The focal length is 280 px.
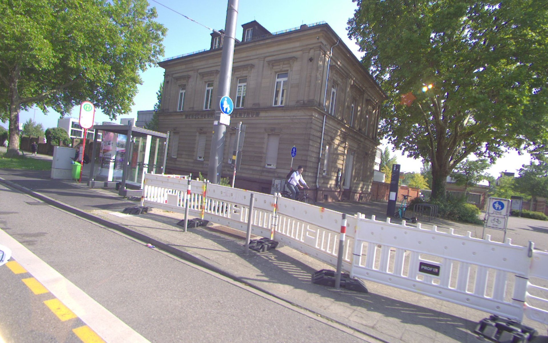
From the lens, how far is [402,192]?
3401cm

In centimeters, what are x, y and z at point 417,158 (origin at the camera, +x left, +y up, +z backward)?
(-1574, 219, -3121)

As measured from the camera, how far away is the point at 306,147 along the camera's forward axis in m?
16.5

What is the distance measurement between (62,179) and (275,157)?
11.2m

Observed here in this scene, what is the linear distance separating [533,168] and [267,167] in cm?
3938

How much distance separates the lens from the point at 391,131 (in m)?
30.9

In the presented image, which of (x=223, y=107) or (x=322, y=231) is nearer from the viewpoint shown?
(x=322, y=231)

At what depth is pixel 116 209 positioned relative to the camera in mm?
8316

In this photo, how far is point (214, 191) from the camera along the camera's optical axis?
7070 mm

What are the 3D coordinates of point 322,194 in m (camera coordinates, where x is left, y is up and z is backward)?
(-3.05, -0.96, -18.26)

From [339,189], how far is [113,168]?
14.3m

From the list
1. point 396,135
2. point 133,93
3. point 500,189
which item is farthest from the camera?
point 500,189

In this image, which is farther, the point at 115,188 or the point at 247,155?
the point at 247,155

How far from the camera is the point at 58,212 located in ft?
24.3

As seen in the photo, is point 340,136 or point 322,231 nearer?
point 322,231

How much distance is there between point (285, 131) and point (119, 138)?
9.01 meters

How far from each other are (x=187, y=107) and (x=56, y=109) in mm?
23231

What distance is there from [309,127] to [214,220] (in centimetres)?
1076

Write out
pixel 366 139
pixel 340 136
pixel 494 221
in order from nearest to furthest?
pixel 494 221 → pixel 340 136 → pixel 366 139

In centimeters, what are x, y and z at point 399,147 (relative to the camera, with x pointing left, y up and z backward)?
(-1355, 335, -3074)

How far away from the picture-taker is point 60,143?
39245mm

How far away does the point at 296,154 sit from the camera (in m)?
16.8

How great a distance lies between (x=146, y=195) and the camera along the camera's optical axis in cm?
818
